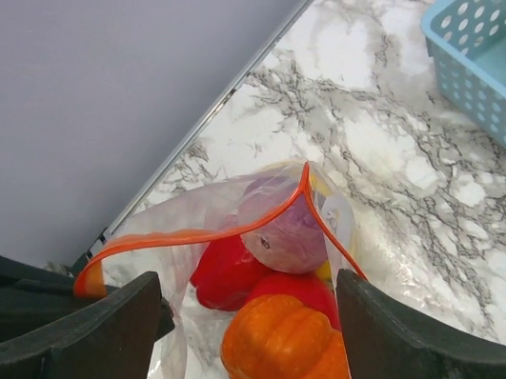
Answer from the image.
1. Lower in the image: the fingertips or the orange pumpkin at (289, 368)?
the orange pumpkin at (289, 368)
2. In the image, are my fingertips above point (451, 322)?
yes
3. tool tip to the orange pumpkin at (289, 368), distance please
7.1 cm
